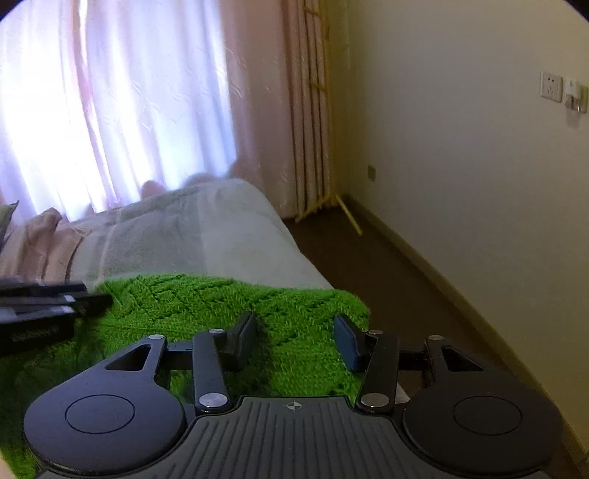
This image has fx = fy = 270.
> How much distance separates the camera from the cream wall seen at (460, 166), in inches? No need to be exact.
I'd estimate 35 inches.
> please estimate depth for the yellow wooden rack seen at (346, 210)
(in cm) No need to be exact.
Its depth is about 156 centimeters.
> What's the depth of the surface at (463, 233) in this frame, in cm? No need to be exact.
The surface at (463, 233) sits about 97 centimeters away.
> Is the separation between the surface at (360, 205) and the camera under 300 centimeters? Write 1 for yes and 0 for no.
1
